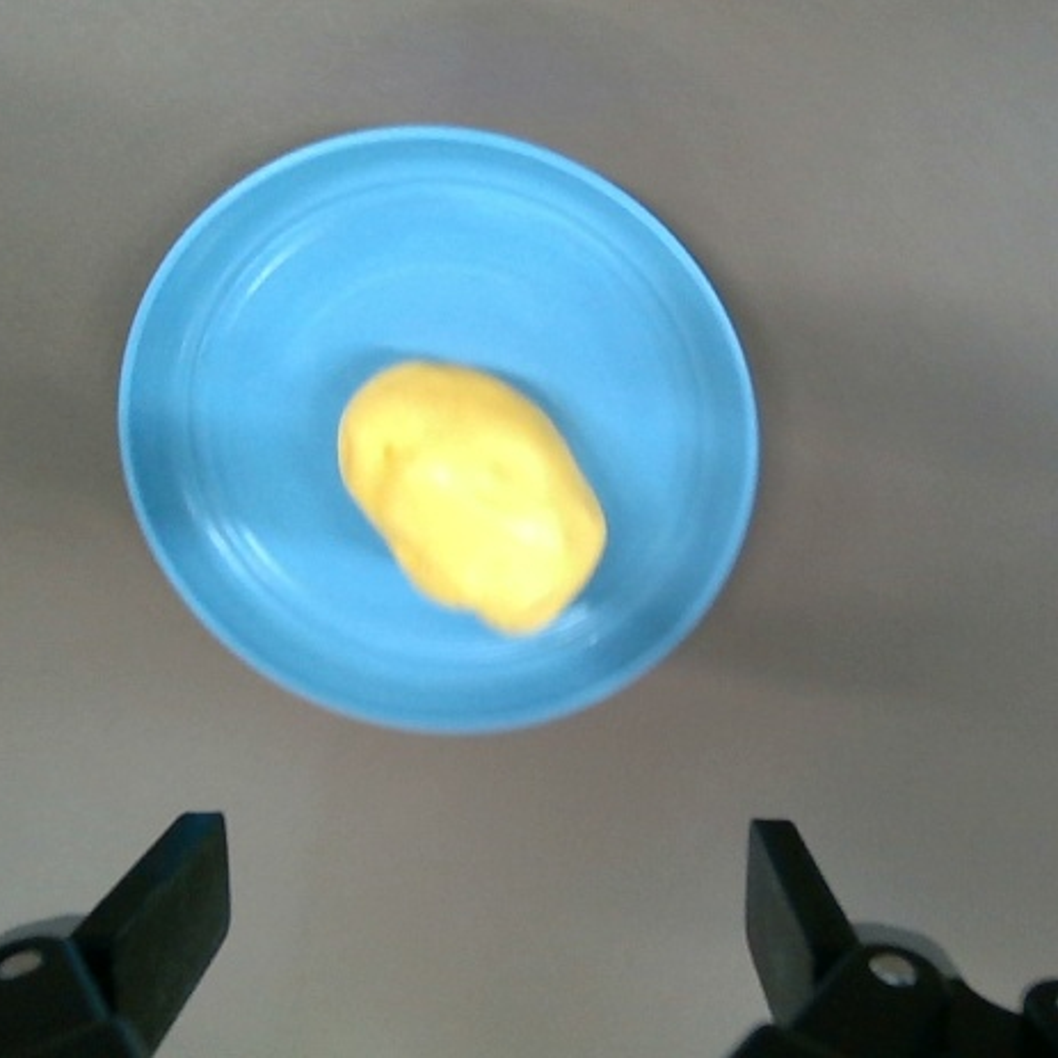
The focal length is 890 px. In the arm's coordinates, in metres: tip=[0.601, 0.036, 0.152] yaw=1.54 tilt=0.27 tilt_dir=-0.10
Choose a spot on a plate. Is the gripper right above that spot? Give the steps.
Plate: pixel (378, 247)
Spot straight below the gripper: (520, 574)
Gap right in the picture ≈ -0.042 m
Gap up in the picture ≈ 0.092 m
Picture right, in the arm's axes = (cos(yaw), sin(yaw)) = (cos(1.54), sin(1.54)) = (0.031, 1.000)
Picture up, in the arm's axes = (-sin(yaw), cos(yaw)) = (-1.000, 0.031)
Move = gap right * picture right + gap up * picture up = -0.042 * (0.031, 1.000) + 0.092 * (-1.000, 0.031) = (-0.093, -0.039) m
Goal = tip + move = (0.601, 0.036) + (-0.093, -0.039) = (0.508, -0.003) m
Length of the move = sqrt((-0.093)^2 + (-0.039)^2) = 0.101 m
Lined up (within 0.02 m)? 0.101 >= 0.02, so no
